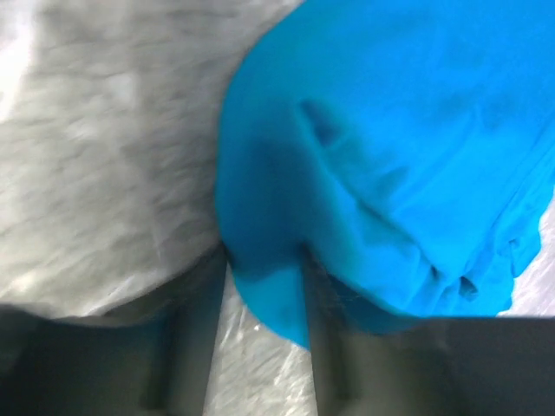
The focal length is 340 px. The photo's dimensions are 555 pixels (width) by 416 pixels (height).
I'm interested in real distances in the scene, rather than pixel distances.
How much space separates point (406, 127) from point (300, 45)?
0.067 m

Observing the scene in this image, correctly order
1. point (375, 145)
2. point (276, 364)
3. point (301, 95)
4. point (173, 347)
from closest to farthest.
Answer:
point (173, 347) → point (301, 95) → point (375, 145) → point (276, 364)

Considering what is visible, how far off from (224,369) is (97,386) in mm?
151

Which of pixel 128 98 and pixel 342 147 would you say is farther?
pixel 342 147

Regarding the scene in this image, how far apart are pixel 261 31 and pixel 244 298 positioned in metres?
0.113

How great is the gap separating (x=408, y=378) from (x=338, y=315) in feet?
0.124

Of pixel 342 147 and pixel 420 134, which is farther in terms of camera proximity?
pixel 420 134

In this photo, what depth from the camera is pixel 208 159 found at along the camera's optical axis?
13.0 cm

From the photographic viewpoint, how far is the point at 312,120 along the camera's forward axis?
0.131 meters

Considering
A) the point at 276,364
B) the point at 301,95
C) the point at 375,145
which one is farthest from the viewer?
the point at 276,364

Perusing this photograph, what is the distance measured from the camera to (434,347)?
1.24 inches

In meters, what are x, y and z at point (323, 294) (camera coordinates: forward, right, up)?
(0.089, 0.013, -0.022)

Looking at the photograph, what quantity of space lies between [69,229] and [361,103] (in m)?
0.120

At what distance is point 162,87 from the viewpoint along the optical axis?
0.365 ft

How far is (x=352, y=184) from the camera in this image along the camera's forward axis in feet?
0.495

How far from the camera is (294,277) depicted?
0.159 m

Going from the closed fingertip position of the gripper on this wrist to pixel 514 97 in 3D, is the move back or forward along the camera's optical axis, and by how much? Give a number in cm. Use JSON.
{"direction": "forward", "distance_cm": 4.5}

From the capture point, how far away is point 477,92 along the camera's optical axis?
180 millimetres

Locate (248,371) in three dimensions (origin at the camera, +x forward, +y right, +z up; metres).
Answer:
(0.199, -0.016, -0.095)

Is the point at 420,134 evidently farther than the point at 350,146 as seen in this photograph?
Yes

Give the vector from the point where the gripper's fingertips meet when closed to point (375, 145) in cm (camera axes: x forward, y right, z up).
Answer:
(0.2, 5.0, 4.7)

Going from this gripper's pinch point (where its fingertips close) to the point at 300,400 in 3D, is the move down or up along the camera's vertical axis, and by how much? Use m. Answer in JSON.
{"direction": "down", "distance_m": 0.121}

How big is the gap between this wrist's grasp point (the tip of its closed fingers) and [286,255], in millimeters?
11

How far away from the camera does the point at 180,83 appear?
0.372 ft

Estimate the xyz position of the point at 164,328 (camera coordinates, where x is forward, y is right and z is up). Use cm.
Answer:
(6.8, -2.3, -2.4)

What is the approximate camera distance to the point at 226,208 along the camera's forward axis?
0.453ft

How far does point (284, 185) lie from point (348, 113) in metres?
0.039
